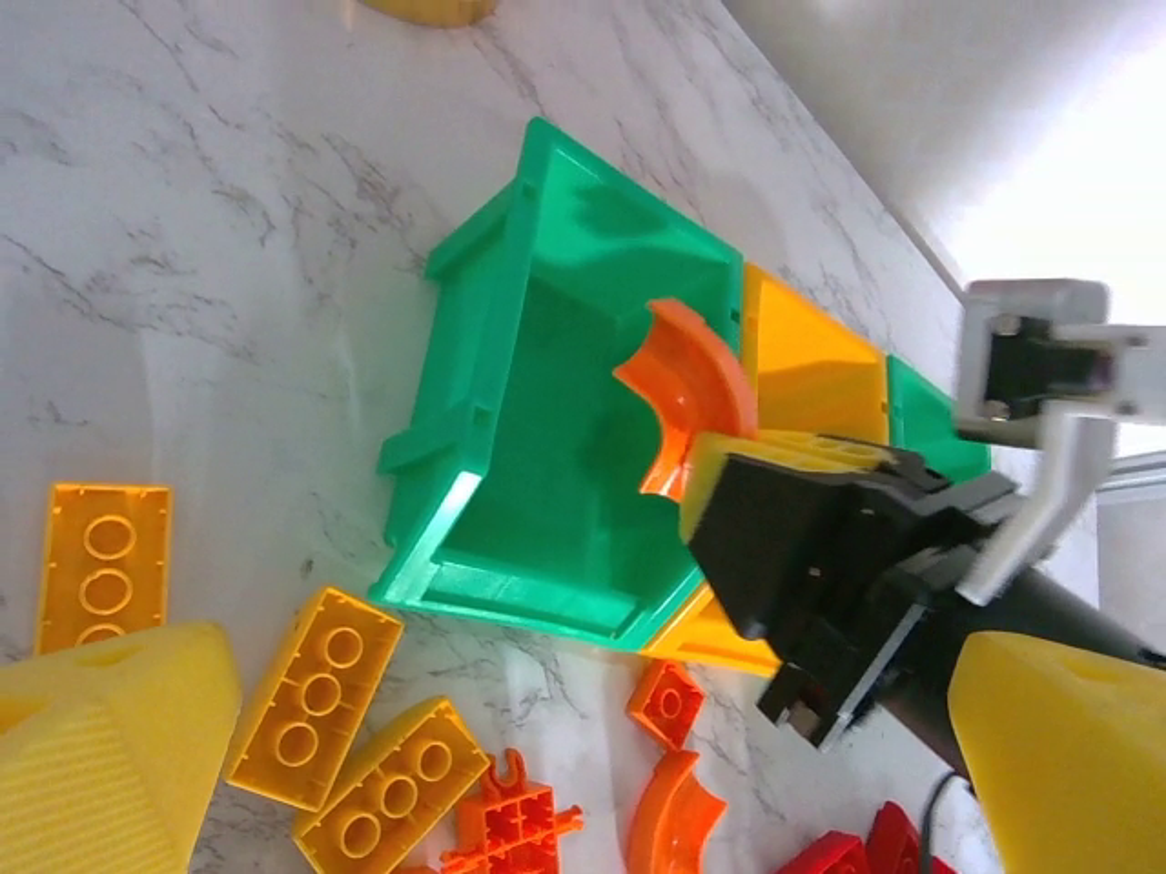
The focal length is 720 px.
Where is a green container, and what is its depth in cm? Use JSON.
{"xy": [523, 527], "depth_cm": 31.5}
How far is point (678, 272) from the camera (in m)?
0.330
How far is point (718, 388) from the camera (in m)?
0.251
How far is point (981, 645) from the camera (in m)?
0.091
